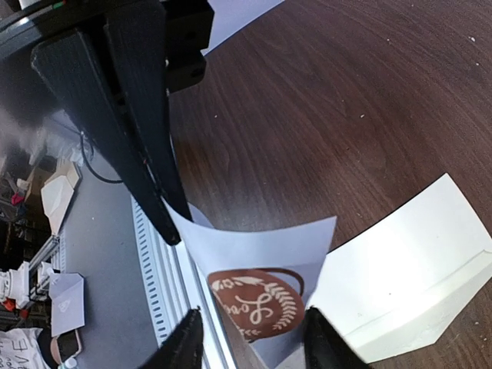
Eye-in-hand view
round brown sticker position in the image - (255,304)
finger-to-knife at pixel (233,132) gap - Not visible
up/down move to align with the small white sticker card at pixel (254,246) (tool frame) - Up: 5.2 centimetres
